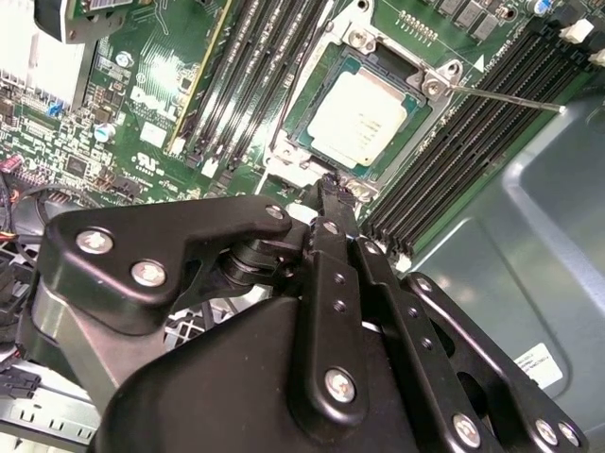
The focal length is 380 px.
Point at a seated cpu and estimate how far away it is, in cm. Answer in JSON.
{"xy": [364, 112], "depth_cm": 19.6}
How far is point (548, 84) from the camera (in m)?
0.19
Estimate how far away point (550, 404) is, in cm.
9.1
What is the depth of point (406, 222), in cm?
23.7
